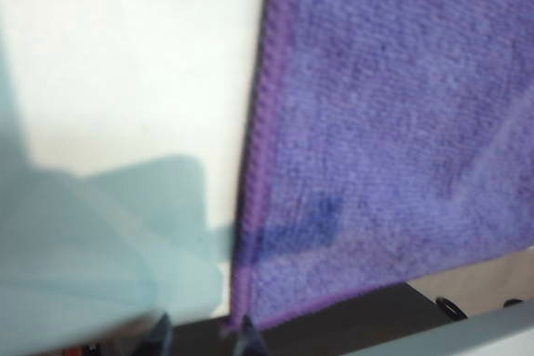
wrist cam says up or down from the gripper axis for the cloth seen at (389, 173)? up
Relative to my gripper, is the cloth seen at (389, 173) on the left or the right? right
How far forward along the gripper's pointing direction does the cloth seen at (389, 173) sit relative to the gripper's fingertips? (in centimeters) 4
